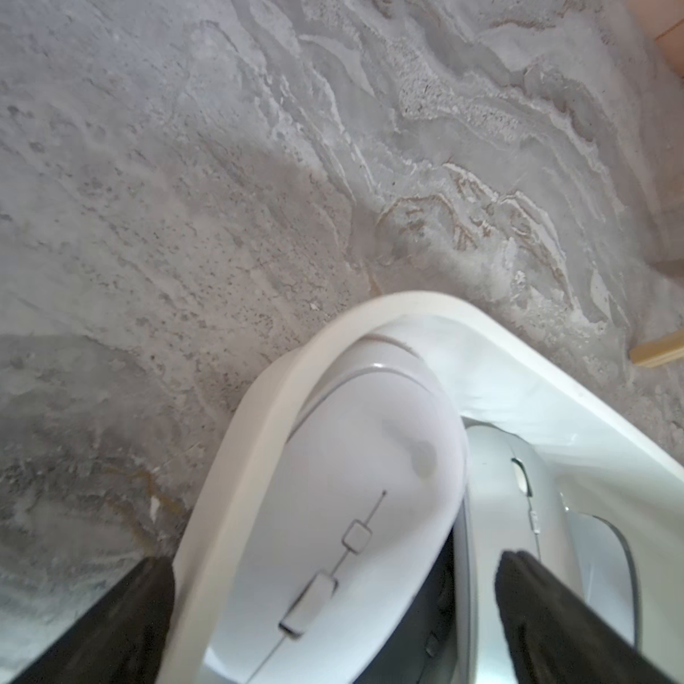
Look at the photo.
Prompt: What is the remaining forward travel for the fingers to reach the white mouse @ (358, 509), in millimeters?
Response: 6

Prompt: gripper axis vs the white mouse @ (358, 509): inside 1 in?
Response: yes

